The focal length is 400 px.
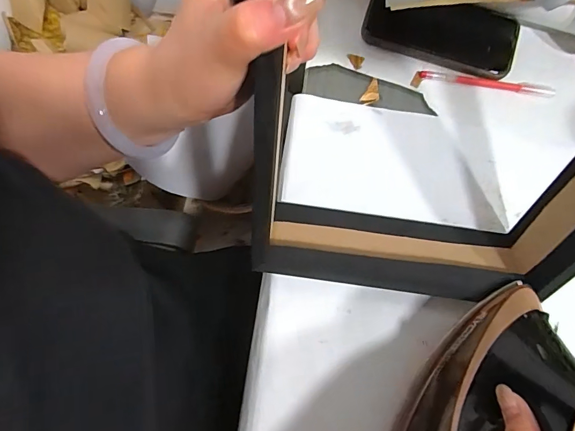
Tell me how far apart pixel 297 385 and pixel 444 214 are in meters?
0.218

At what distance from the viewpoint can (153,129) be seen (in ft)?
0.912

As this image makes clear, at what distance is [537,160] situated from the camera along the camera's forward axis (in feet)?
1.383

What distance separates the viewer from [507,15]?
437 mm

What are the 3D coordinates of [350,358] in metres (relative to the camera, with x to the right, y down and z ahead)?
(0.058, 0.132, 0.369)

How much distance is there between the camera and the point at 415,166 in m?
0.414

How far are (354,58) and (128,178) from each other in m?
0.525

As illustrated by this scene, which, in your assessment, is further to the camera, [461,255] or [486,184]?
[486,184]

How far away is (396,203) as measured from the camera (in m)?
0.401

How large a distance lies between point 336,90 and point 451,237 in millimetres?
193

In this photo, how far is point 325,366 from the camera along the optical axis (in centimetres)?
36.8

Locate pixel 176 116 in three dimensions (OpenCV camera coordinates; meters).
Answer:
(-0.070, -0.062, 0.252)

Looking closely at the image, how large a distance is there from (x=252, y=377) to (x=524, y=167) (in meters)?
0.348

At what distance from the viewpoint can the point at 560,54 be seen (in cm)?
44.2

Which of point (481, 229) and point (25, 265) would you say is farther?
point (481, 229)

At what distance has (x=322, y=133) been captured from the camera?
0.419 m

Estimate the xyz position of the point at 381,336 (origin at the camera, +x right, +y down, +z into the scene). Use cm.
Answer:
(8.8, 11.3, 37.4)

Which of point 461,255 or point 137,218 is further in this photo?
point 137,218

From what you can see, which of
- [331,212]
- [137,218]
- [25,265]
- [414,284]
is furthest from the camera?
[137,218]

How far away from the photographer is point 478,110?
16.74 inches

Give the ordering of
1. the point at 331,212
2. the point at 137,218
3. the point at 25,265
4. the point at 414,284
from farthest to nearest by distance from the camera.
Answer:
the point at 137,218 > the point at 331,212 > the point at 414,284 > the point at 25,265

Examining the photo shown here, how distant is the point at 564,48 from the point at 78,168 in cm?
51.5

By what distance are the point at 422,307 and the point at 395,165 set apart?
144 millimetres
